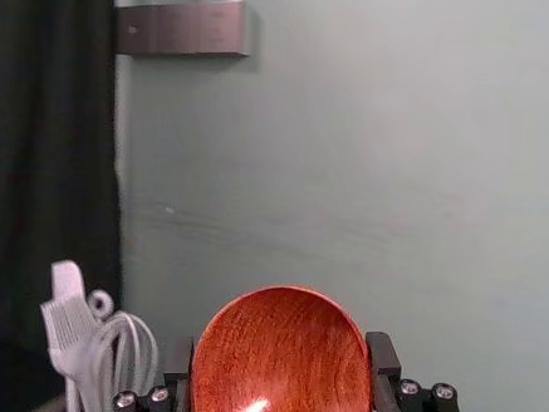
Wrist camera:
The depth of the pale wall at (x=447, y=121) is 0.729 metres.
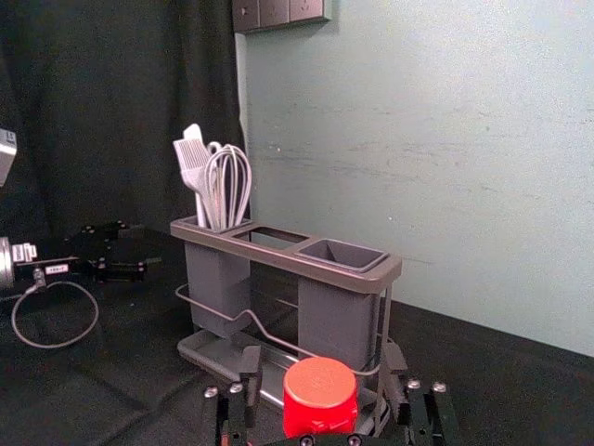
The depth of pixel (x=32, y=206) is 0.796 metres.
